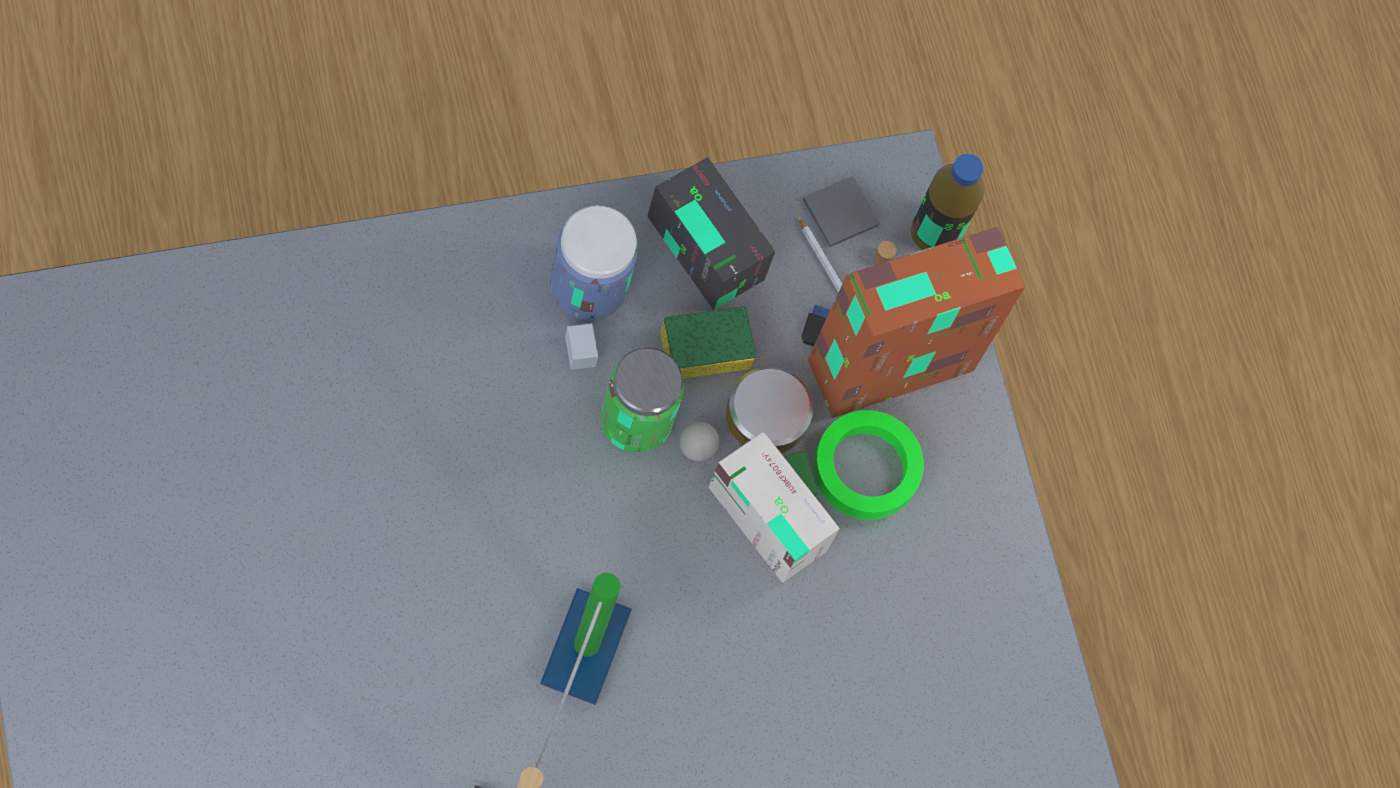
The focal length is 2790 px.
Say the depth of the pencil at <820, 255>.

9.5 feet

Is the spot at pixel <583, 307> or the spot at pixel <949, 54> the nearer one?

The spot at pixel <583, 307>

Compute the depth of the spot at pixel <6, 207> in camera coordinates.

11.7 feet

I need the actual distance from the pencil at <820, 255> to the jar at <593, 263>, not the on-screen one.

0.9 feet

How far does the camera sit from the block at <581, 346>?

9.2 feet

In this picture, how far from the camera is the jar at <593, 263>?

9.0 feet

